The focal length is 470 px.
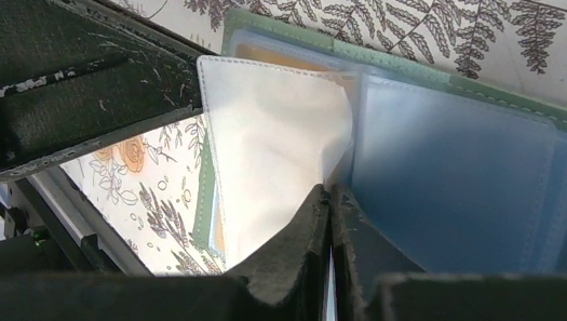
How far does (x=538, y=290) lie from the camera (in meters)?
0.032

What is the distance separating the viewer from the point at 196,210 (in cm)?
22.8

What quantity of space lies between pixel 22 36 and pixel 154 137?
0.113m

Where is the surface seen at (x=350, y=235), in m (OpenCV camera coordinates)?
(0.015, 0.016, 0.100)

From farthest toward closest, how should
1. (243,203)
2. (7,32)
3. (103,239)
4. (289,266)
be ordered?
1. (103,239)
2. (243,203)
3. (7,32)
4. (289,266)

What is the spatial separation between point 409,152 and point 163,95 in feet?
0.257

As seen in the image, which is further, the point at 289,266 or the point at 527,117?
the point at 527,117

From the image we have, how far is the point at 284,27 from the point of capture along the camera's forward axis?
167 mm

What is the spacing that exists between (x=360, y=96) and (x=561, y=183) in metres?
0.062

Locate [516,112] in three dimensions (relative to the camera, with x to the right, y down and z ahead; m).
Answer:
(0.058, -0.012, 0.111)

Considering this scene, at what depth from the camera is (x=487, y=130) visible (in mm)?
115

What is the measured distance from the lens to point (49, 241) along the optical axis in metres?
0.353

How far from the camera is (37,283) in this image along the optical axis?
3.7 centimetres

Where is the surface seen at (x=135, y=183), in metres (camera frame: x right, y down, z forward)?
(-0.081, 0.012, 0.270)

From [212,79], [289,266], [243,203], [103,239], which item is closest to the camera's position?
[289,266]

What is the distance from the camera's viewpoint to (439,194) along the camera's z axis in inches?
5.07

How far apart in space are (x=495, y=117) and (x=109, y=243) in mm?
268

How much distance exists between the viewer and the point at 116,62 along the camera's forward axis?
0.145m

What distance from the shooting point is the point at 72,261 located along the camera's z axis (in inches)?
13.27

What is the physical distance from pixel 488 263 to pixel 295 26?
0.100 meters

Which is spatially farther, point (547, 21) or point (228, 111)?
point (228, 111)

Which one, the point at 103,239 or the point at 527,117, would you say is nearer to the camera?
the point at 527,117

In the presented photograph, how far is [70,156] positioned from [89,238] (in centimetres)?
20.8
